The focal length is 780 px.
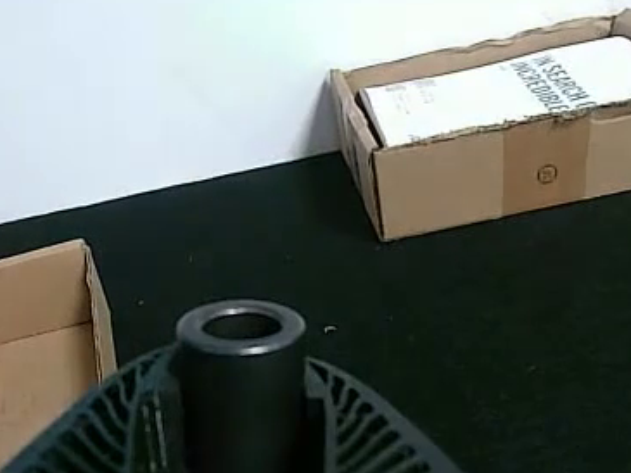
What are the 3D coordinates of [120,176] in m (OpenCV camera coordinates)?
(-0.117, -0.036, 0.463)

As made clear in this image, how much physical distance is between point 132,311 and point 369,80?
192 mm

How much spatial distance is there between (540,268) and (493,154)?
0.058 m

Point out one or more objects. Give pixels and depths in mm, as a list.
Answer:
- Held sleeve [239, 444]: 120 mm

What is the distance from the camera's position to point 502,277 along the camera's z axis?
360 mm

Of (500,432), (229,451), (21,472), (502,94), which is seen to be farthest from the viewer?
(502,94)

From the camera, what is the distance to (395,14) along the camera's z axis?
0.447 metres

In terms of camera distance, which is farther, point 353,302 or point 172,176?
point 172,176

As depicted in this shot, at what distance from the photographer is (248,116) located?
1.503 ft

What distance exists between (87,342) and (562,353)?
0.207 meters

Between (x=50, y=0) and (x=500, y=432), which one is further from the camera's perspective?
(x=50, y=0)

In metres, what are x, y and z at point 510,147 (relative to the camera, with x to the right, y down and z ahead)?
(0.091, -0.042, 0.376)

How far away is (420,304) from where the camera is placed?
0.352 metres

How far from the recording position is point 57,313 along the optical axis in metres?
0.359

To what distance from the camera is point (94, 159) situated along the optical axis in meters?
0.452

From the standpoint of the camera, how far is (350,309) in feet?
1.173

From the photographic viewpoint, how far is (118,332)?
1.209 ft

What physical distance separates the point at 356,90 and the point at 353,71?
0.011 metres
